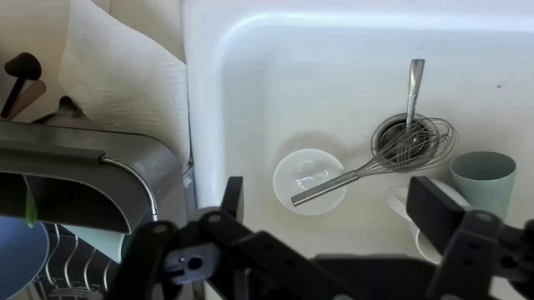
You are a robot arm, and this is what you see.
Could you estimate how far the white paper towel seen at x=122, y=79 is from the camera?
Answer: 37.4 cm
